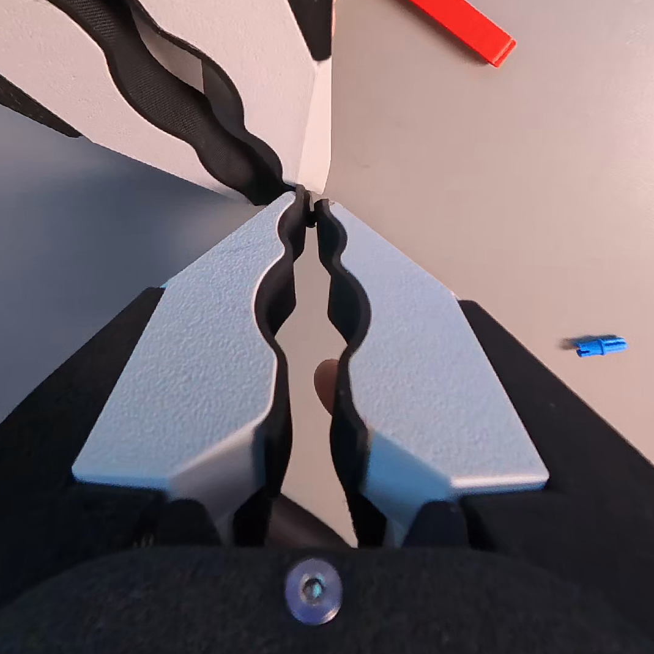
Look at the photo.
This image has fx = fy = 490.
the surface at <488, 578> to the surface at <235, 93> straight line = 93mm
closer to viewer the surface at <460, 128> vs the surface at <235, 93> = the surface at <235, 93>
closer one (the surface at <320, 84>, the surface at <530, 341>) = the surface at <320, 84>
